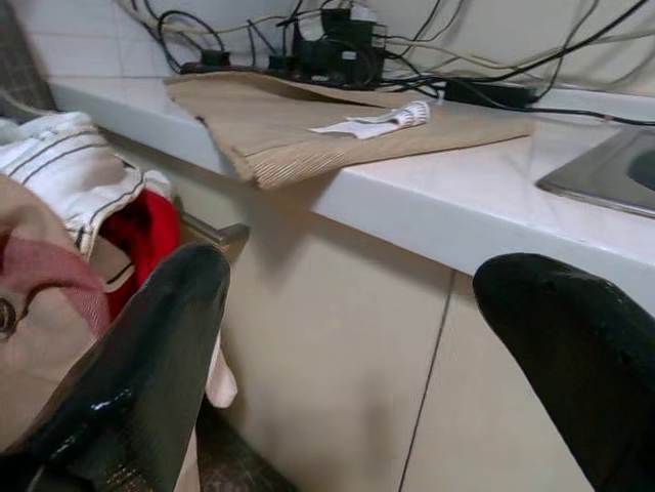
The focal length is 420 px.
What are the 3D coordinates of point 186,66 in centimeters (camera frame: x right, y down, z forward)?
(-23.1, -28.4, 66.6)

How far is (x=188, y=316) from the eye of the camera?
7.3cm

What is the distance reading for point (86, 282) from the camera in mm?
154

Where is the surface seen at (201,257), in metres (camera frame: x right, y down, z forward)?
(-0.028, 0.003, 0.090)

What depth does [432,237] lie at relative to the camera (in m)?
0.24

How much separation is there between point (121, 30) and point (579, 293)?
775 millimetres

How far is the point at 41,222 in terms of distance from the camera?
0.16 m

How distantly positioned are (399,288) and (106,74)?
2.073ft

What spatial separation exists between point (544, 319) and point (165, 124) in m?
0.37

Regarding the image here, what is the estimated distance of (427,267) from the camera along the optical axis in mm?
261

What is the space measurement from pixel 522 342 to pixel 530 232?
0.14 meters

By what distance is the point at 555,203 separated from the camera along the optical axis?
0.24 meters

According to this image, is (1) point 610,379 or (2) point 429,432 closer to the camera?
(1) point 610,379

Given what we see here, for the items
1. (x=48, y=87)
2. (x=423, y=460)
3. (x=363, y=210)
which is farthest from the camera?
(x=48, y=87)

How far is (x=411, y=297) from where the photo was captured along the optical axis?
27.7 centimetres

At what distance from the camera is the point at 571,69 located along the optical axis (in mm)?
660

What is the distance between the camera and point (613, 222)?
0.730 ft

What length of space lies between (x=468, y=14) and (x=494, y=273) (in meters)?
0.80

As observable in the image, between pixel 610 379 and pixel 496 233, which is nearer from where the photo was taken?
pixel 610 379

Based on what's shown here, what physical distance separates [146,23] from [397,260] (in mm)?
677

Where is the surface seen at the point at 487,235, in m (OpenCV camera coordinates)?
(0.085, -0.004, 0.222)

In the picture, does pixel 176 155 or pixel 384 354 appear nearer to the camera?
pixel 384 354

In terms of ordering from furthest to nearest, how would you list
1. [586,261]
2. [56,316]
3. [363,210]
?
[363,210], [586,261], [56,316]
